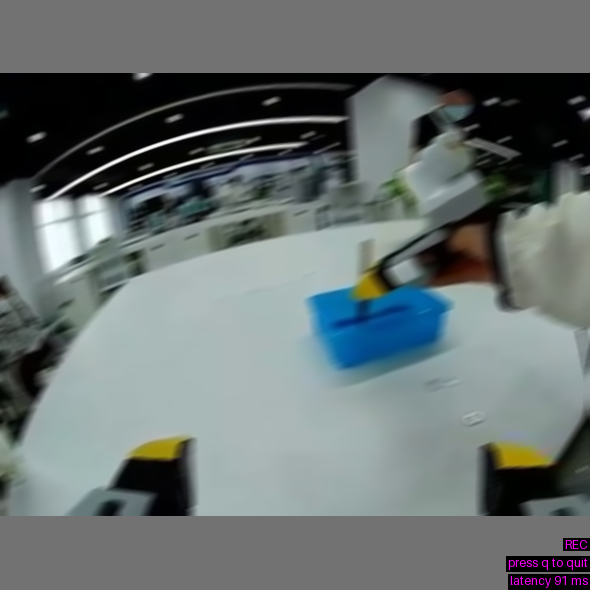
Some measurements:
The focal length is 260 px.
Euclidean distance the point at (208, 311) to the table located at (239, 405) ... 29.2 cm.
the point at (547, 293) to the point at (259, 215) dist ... 295.2 cm.
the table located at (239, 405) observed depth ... 27.3 cm.
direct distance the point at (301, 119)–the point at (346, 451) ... 526.2 cm.
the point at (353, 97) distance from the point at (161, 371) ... 416.7 cm.
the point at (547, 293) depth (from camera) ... 13.6 cm.
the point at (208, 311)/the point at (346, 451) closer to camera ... The point at (346, 451).
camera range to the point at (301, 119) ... 416.4 cm.
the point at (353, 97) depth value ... 301.3 cm.
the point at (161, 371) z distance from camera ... 35.2 cm.
